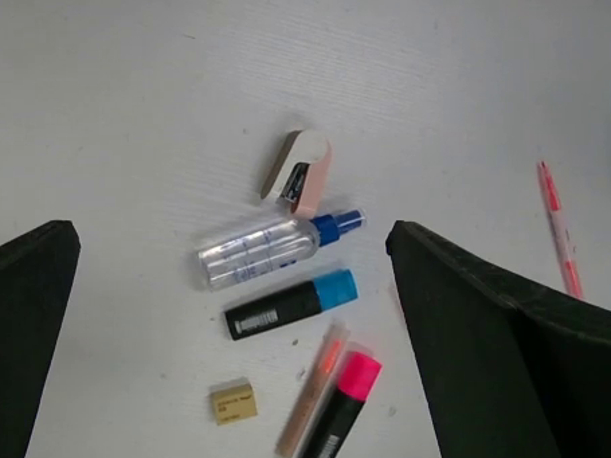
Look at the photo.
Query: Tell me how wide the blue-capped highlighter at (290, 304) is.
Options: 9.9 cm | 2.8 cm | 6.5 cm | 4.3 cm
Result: 2.8 cm
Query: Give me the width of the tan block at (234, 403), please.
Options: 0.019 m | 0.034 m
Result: 0.034 m
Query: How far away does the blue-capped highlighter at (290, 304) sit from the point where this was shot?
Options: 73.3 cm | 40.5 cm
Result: 40.5 cm
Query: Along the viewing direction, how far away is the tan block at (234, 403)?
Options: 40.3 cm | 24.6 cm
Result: 40.3 cm
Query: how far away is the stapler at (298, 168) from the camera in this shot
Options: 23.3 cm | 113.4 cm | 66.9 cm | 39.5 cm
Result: 39.5 cm
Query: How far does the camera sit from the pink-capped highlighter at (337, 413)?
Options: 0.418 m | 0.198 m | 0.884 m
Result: 0.418 m
